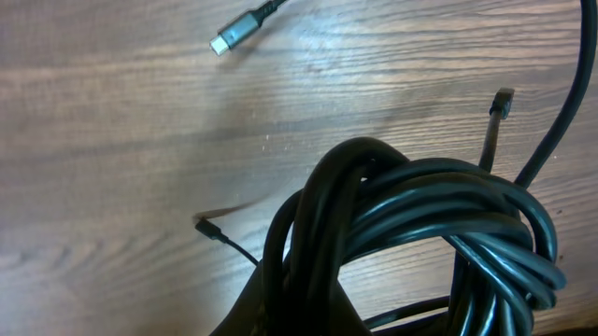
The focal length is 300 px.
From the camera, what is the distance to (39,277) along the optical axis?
0.293m

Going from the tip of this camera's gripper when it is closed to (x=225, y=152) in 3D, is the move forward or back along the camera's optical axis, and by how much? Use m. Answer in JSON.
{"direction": "forward", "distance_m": 0.179}

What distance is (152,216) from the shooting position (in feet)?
0.936

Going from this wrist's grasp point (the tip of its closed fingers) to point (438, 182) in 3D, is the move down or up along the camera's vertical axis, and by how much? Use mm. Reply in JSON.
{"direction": "up", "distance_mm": 30}

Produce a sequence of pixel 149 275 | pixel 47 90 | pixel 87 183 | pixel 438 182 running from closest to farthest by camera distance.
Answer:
pixel 438 182
pixel 47 90
pixel 87 183
pixel 149 275

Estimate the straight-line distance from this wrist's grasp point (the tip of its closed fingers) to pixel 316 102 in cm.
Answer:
19.7

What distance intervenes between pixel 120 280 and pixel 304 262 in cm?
30.4

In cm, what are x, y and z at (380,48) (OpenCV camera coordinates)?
(6.9, -10.4, 26.0)

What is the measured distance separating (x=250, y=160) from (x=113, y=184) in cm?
12.7

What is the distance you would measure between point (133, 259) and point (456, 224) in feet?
0.993

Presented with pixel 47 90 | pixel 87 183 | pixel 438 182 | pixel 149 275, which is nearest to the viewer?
pixel 438 182

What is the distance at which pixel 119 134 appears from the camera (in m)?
0.262

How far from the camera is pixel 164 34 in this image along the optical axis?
0.800ft

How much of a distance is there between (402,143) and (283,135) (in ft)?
0.366

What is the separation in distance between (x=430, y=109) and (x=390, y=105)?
0.127 feet

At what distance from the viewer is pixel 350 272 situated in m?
0.319

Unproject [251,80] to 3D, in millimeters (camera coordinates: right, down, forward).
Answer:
(-41, -75, 259)

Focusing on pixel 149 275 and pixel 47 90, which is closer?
pixel 47 90

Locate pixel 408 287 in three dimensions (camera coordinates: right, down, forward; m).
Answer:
(0.119, 0.131, 0.331)

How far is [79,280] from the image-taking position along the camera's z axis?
0.298m

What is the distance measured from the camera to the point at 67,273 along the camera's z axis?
29.5cm

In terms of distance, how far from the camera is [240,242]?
30.0 centimetres

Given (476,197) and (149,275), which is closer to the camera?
(476,197)

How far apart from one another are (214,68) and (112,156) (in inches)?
4.72

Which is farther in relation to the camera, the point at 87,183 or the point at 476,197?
the point at 87,183

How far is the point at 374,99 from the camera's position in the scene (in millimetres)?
272

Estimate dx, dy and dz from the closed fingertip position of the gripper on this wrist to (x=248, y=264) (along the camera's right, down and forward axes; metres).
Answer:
(-0.052, 0.064, 0.212)
